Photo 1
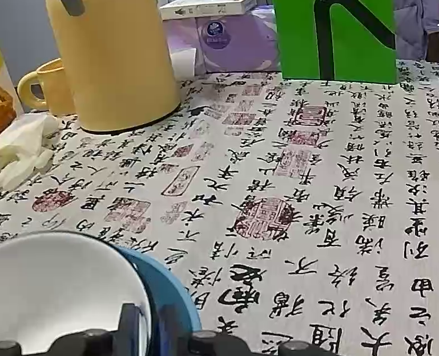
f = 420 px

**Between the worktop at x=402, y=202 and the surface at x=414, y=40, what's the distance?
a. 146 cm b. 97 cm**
b.

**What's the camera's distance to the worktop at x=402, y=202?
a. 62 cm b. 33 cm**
b.

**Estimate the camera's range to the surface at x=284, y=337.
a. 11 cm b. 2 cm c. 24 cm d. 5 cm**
c.

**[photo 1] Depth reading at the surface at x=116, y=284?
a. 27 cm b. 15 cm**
b.

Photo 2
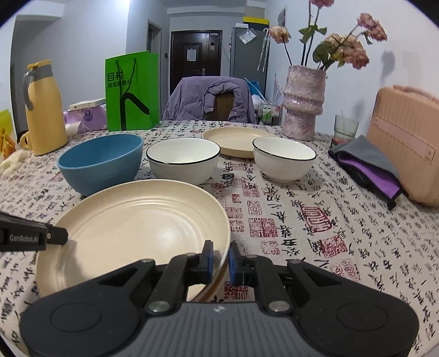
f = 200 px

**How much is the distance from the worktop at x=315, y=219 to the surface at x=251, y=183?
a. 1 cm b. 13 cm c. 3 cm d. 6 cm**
b.

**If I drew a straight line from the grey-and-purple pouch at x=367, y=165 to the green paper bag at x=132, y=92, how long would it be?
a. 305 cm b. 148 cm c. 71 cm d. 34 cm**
c.

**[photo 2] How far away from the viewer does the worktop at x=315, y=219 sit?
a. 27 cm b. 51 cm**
a.

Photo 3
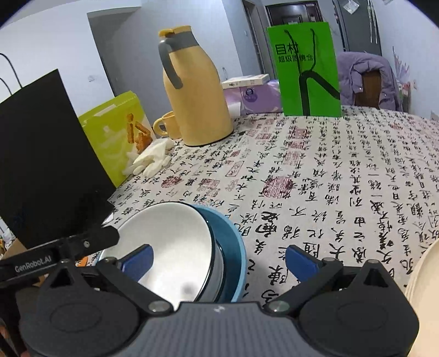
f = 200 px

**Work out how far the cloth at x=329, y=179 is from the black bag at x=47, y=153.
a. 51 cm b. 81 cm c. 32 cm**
a.

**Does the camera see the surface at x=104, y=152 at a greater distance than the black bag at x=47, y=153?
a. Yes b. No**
a.

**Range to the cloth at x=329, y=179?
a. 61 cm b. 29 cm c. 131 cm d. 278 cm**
b.

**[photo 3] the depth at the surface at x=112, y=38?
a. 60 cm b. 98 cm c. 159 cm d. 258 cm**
d.

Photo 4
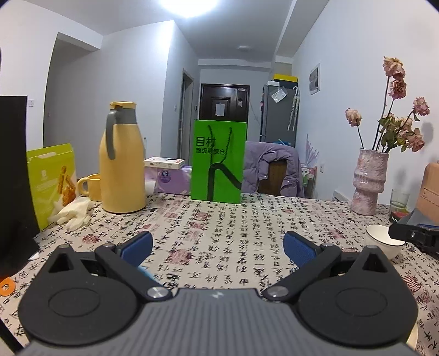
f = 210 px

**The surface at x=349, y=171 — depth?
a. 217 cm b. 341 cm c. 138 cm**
c.

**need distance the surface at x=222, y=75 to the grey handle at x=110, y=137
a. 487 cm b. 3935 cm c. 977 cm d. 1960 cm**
a.

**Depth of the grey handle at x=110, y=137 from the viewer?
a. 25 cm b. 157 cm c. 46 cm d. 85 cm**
c.

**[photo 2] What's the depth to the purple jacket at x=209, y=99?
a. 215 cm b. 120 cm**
b.

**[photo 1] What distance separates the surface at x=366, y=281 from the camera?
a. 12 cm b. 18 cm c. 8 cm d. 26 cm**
d.

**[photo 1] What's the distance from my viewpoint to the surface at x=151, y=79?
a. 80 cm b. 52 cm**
b.

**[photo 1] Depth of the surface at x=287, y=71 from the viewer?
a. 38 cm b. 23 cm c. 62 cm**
c.

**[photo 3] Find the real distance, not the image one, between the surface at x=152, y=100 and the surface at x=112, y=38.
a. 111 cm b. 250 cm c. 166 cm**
c.

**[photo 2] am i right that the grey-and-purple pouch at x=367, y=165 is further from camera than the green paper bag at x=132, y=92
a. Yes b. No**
b.

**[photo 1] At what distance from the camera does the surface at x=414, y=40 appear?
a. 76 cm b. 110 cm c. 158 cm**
b.

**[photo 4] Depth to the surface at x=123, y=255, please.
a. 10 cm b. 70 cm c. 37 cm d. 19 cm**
a.

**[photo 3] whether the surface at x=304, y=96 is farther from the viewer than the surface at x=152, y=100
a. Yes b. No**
b.

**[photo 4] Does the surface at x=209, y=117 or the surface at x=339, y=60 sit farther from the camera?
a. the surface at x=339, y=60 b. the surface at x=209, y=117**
b.

